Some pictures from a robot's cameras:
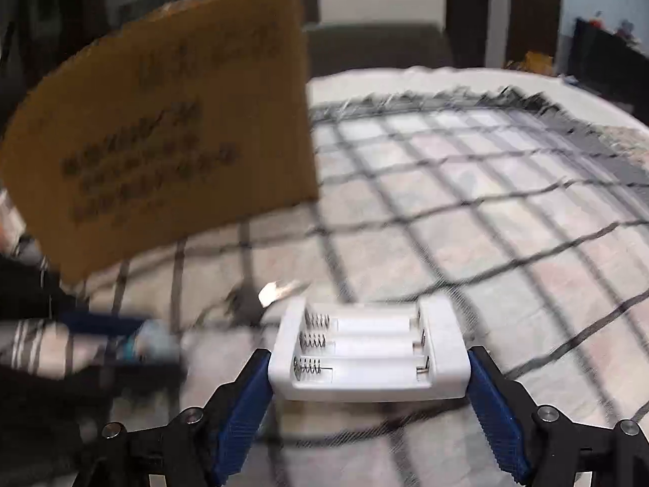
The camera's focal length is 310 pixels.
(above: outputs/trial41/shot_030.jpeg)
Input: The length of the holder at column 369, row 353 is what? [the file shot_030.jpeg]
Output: 7.4 centimetres
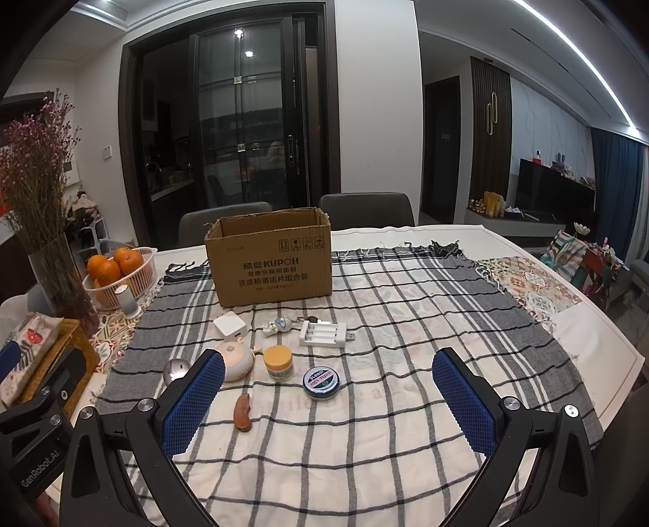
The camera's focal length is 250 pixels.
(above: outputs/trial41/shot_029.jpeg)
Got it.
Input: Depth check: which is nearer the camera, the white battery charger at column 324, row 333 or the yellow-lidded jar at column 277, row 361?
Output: The yellow-lidded jar
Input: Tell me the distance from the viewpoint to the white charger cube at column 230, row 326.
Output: 40.4 centimetres
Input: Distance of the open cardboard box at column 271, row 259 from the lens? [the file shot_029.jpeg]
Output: 44.7 centimetres
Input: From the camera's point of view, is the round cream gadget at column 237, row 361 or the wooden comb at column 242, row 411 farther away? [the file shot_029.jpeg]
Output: The round cream gadget
